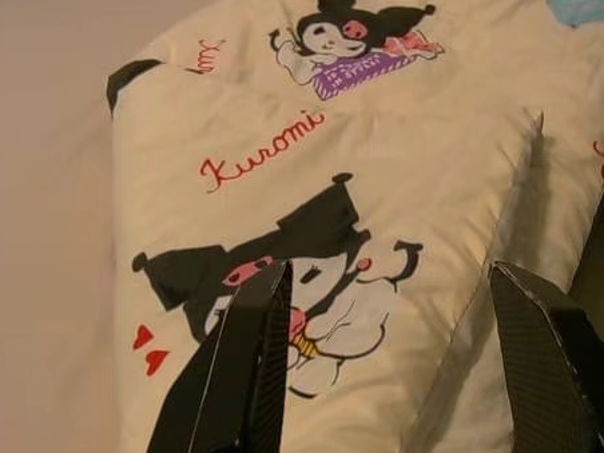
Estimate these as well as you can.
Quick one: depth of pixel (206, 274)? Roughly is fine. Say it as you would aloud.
forty-seven centimetres
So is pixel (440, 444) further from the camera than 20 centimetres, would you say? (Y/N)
Y
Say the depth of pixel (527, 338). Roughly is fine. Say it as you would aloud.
nine centimetres
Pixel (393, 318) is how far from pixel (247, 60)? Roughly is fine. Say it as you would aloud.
fifty-four centimetres
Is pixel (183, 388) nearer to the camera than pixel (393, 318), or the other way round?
pixel (183, 388)
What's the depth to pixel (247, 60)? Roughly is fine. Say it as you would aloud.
seventy-nine centimetres
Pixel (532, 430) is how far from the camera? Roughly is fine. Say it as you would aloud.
nine centimetres
